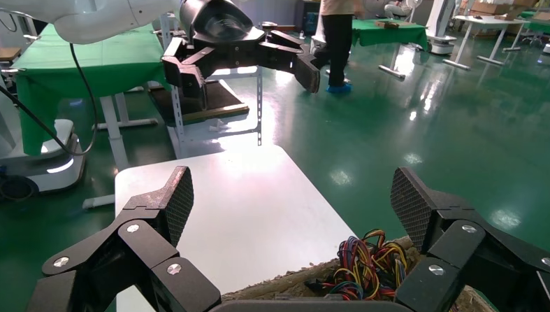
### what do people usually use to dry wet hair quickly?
a hair dryer

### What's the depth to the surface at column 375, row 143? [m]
2.50 m.

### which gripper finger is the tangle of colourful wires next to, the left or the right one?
the right one

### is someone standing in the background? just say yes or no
yes

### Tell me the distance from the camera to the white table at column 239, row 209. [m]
0.86 m.

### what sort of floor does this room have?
a shiny green floor

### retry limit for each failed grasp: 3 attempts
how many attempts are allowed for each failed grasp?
3 attempts

